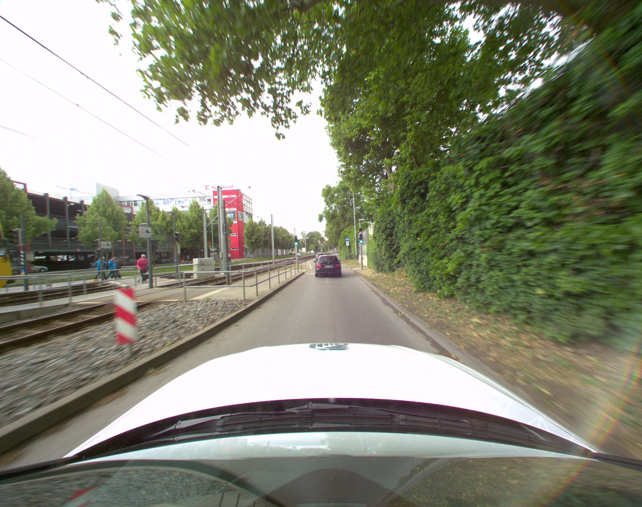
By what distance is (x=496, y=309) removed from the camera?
3.92m

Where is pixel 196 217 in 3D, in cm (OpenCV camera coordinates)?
(-2481, -658, 4621)

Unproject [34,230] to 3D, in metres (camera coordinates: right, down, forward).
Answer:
(-28.26, -2.11, 23.33)

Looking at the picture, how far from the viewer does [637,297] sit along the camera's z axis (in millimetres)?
2445

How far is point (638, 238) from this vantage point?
7.52ft

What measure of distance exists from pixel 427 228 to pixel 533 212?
2704 millimetres

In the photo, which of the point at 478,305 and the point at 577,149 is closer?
the point at 577,149

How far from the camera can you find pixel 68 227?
1458 inches

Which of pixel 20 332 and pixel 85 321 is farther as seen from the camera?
pixel 85 321

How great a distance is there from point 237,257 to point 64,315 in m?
74.1

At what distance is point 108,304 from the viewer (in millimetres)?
7662

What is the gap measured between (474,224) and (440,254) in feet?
5.27

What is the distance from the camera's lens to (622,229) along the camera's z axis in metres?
2.38

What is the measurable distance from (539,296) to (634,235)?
1.19 m

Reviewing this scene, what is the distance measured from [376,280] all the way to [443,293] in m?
5.83

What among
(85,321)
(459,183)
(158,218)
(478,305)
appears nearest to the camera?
(459,183)

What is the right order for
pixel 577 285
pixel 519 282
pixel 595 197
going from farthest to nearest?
1. pixel 519 282
2. pixel 577 285
3. pixel 595 197

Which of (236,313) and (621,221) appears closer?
(621,221)

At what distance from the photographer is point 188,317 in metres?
5.45

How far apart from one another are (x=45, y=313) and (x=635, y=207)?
40.1ft

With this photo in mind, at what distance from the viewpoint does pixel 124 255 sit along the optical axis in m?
46.3

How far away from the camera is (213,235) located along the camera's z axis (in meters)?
48.8

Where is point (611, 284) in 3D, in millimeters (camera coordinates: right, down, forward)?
(3125, 345, 2624)
